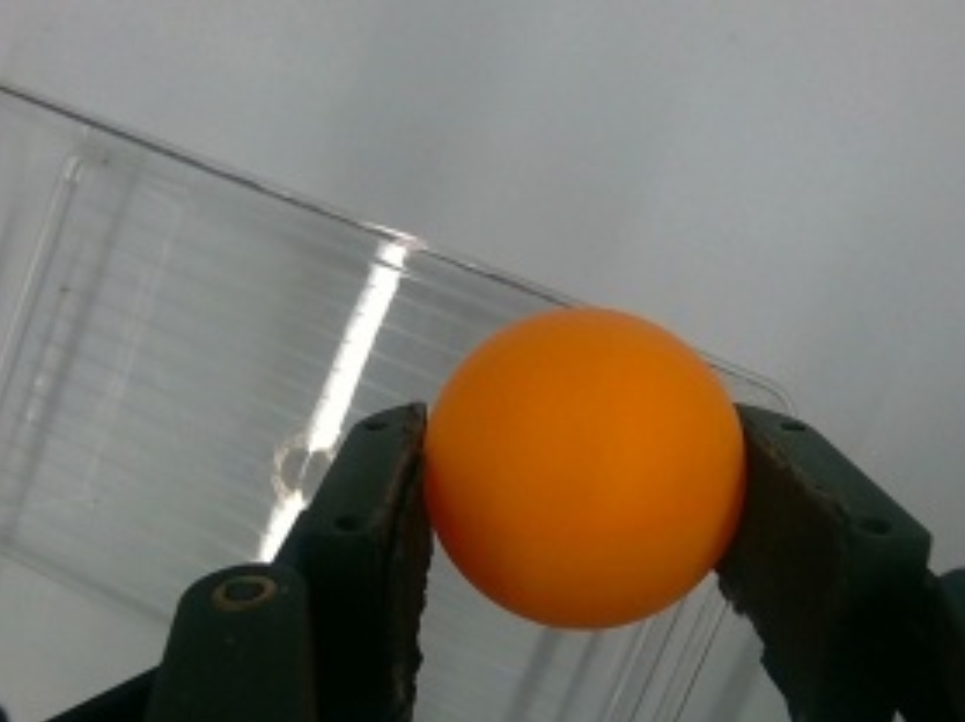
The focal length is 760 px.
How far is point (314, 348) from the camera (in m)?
0.265
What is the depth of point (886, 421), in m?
0.237
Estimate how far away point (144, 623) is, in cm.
28.1
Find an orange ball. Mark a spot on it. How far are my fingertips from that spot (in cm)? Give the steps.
Where the fingertips would meet: pixel (574, 467), depth ≈ 11.4 cm
Orange ball: pixel (584, 446), depth ≈ 7.4 cm
Forward = object depth - fingertip depth = 7.4 - 11.4 = -4.0 cm
Right of the fingertips ≈ -0.2 cm
Down from the fingertips ≈ -0.5 cm
Distance = √(forward² + right² + down²) = √((-4.0)² + (-0.2)² + (-0.5)²) = 4.0 cm
